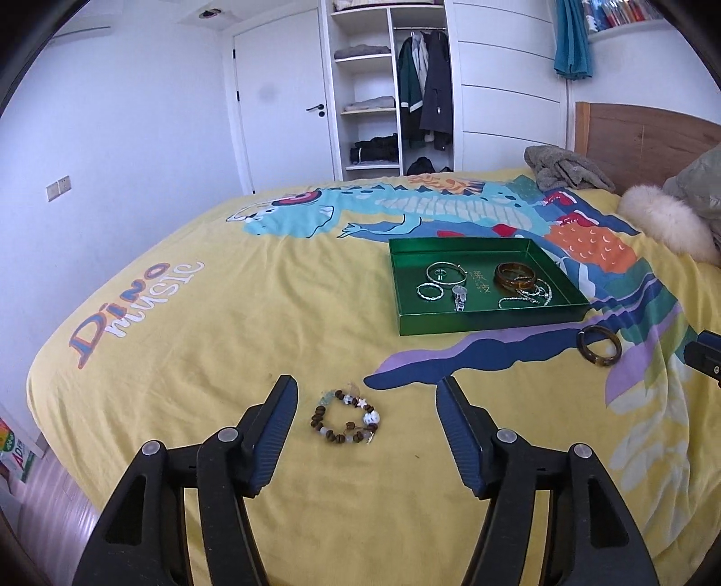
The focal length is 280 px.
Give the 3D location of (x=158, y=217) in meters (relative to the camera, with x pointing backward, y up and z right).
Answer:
(-1.434, 0.615, -1.430)

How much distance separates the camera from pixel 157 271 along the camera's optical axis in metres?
0.59

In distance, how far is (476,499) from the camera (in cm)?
18.4

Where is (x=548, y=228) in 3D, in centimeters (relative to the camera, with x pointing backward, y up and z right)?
(-58.7, 20.3, 46.8)

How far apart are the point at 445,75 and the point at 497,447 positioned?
1771 mm

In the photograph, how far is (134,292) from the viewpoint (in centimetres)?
50.9

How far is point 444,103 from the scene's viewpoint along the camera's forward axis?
123.1cm

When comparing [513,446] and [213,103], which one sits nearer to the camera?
[513,446]

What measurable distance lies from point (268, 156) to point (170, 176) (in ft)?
3.05

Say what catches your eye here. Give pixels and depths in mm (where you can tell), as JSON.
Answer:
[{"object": "beaded bracelet", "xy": [346, 418]}, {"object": "amber bangle", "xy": [516, 275]}, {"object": "open wardrobe", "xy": [392, 95]}, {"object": "wooden headboard", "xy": [645, 144]}, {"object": "white fur cushion", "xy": [663, 223]}, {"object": "green tray", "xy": [478, 321], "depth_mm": 335}]

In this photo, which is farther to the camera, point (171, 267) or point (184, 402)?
point (171, 267)

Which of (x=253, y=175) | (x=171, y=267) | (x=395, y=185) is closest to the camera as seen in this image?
(x=171, y=267)

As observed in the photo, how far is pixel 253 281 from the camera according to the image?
1.590 feet

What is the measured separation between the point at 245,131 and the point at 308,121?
628mm

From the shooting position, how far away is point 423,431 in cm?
24.9

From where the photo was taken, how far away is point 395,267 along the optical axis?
1.572 ft

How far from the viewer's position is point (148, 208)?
133.5 cm

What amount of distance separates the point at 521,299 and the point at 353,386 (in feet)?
0.94
